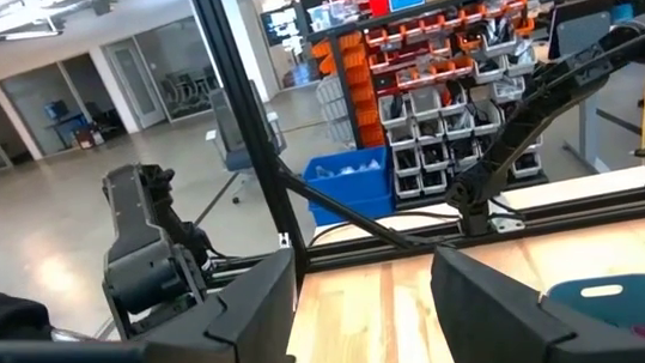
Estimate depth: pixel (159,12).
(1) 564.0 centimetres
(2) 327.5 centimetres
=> 1
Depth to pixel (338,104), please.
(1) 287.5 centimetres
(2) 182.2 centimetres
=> 1
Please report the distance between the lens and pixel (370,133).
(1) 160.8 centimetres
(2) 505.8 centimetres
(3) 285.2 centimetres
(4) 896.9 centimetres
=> 3
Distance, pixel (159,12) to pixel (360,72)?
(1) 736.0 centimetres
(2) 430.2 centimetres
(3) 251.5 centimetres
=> 2
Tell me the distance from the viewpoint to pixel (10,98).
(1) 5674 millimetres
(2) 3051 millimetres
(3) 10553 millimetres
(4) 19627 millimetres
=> 1
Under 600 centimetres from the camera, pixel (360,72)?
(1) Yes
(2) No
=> 1
